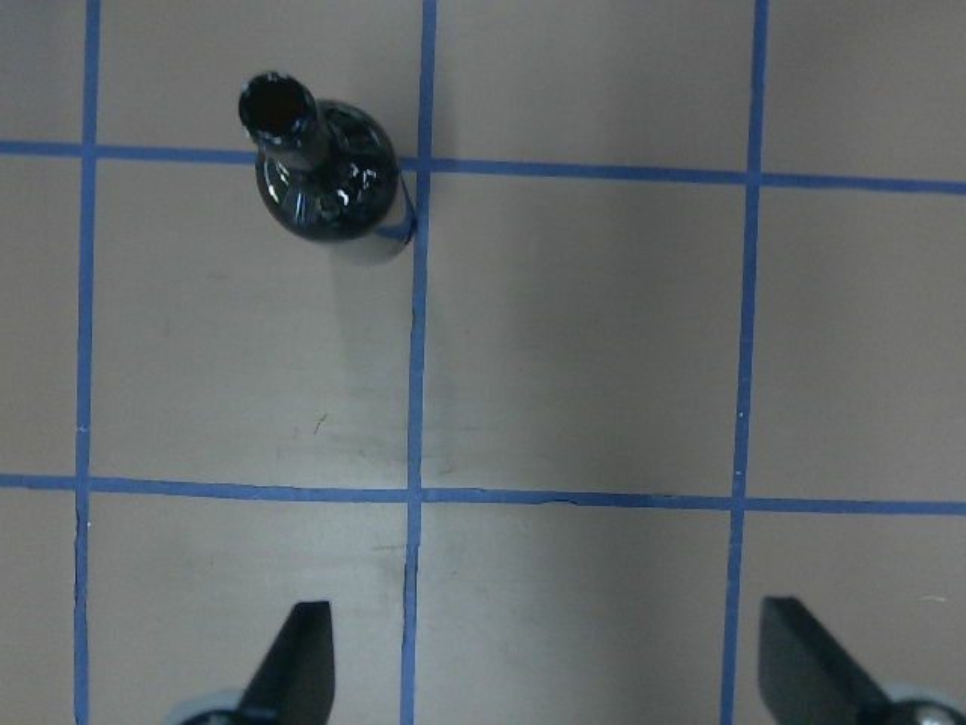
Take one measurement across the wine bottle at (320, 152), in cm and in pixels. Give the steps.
Physical size ≈ 6.7 cm
Endpoints: (256, 172), (386, 132)
Size in pixels = √((386 − 256)² + (172 − 132)²) = 136 px
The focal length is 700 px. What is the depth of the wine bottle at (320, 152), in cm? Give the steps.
Depth = focal length × physical size / size in pixels = 700 × 6.7 / 136 = 34.5 cm
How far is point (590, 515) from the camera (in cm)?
52.0
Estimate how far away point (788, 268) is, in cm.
51.6
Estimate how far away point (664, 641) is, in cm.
52.5
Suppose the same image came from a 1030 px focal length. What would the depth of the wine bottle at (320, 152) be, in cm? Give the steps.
Depth = focal length × physical size / size in pixels = 1030 × 6.7 / 136 = 50.7 cm
